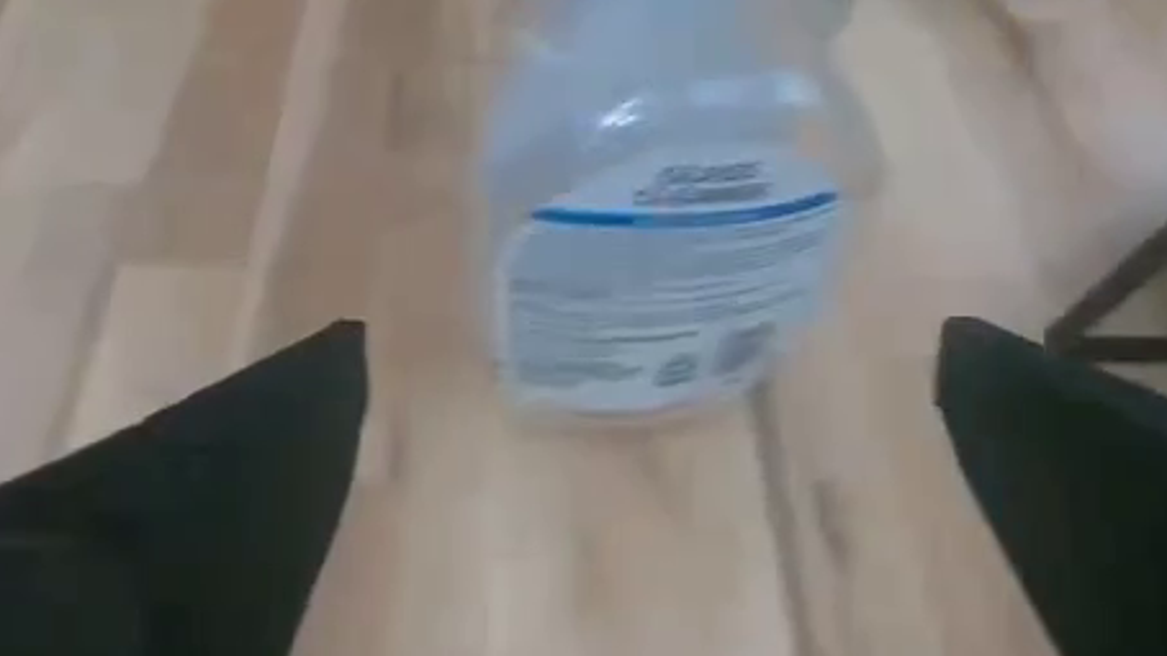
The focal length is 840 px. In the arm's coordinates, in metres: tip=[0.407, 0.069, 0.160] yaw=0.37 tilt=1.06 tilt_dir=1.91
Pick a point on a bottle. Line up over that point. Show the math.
Bottle: at (677, 181)
Spot straight below the gripper: (576, 644)
Error right in the image: about 0.015 m
Error up in the image: about 0.071 m
Image right, in the arm's axes = (cos(yaw), sin(yaw)) = (cos(0.37), sin(0.37)) = (0.932, 0.362)
Image up, in the arm's axes = (-sin(yaw), cos(yaw)) = (-0.362, 0.932)
Move = error right * image right + error up * image up = 0.015 * (0.932, 0.362) + 0.071 * (-0.362, 0.932) = (-0.012, 0.072) m
New position = tip + move = (0.407, 0.069) + (-0.012, 0.072) = (0.395, 0.141) m
Length of the move = sqrt((-0.012)^2 + 0.072^2) = 0.073 m
Lined up before the move (within 0.02 m)? 0.073 >= 0.02, so no
